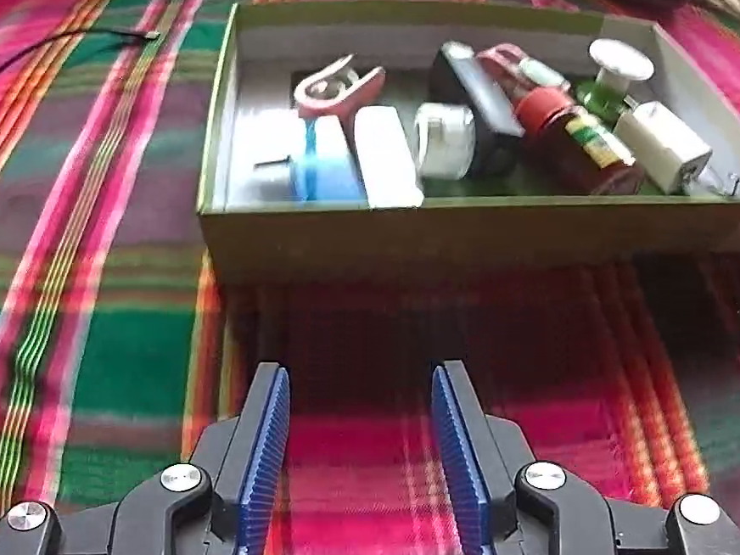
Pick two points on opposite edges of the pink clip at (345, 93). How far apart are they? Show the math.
Physical size ≈ 3.0 cm
Edge pixels: (306, 77), (369, 104)
Size in pixels = √((369 − 306)² + (104 − 77)²) = 69 px
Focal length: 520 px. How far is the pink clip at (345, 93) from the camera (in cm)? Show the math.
Distance from the camera = focal length × physical size ÷ size in pixels = 520 × 3.0 ÷ 69 = 22.6 cm
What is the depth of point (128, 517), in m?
0.07
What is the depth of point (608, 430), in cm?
14.1
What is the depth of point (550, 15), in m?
0.25
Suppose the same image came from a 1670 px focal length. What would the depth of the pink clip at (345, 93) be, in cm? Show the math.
Distance from the camera = focal length × physical size ÷ size in pixels = 1670 × 3.0 ÷ 69 = 72.6 cm
